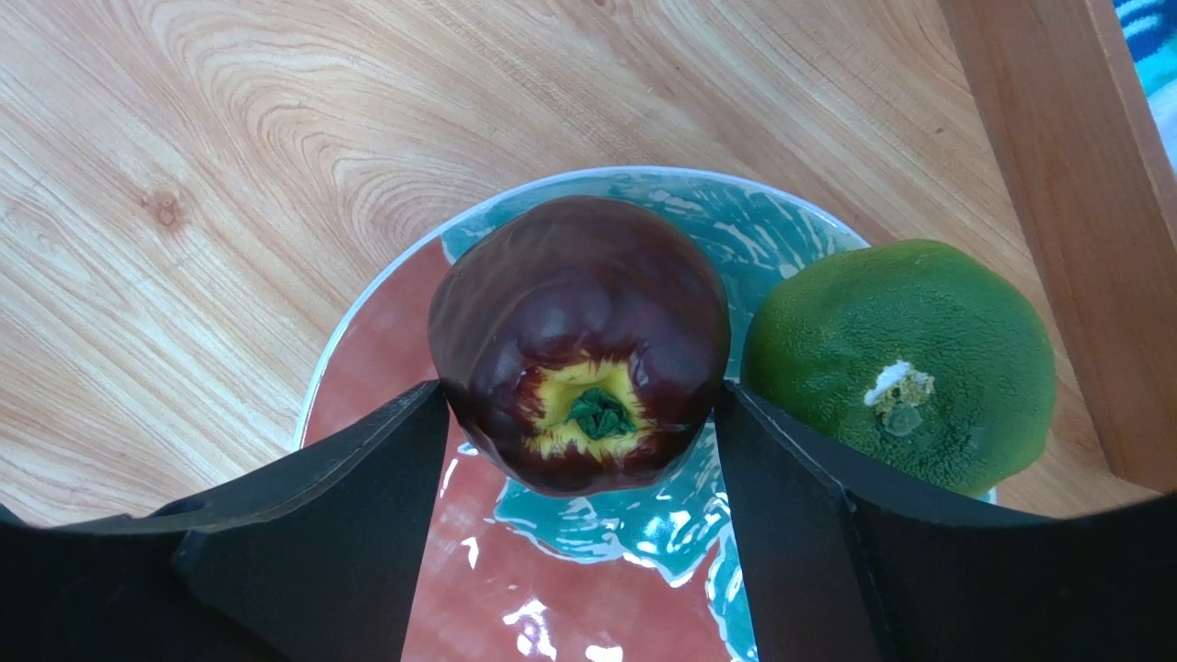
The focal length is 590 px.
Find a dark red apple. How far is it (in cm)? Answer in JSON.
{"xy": [580, 352], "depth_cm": 11.5}
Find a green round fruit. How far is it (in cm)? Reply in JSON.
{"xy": [901, 361], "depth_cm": 13.1}
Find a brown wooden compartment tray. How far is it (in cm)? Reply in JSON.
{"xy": [1064, 193], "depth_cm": 18.5}
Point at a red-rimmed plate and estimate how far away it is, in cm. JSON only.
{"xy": [553, 593], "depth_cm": 19.7}
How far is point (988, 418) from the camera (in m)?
0.131
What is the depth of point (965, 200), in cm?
20.6
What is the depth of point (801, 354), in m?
0.141
